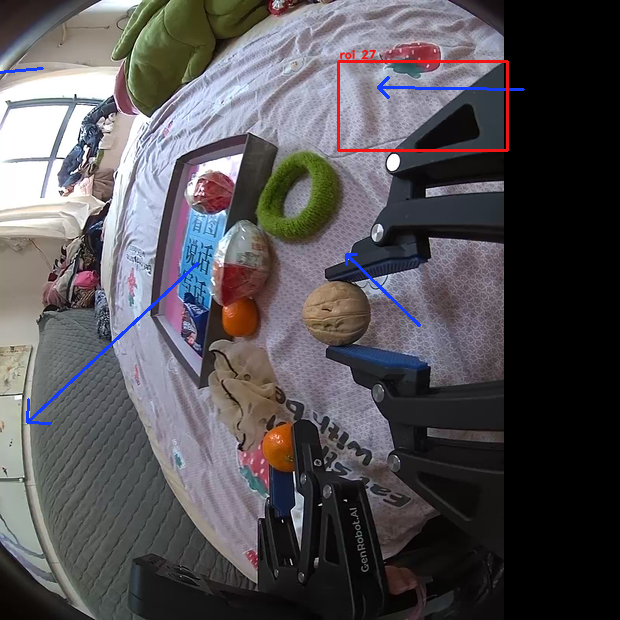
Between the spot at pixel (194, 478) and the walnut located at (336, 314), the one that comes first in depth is the walnut located at (336, 314).
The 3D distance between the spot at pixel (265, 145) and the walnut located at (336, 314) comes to 0.199 metres.
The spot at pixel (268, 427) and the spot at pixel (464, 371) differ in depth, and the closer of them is the spot at pixel (464, 371).
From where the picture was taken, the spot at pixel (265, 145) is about 0.200 metres away.
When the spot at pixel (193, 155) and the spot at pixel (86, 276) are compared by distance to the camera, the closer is the spot at pixel (193, 155).
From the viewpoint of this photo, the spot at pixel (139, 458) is 0.625 metres away.
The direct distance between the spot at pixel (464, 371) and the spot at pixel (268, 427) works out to 0.190 metres.
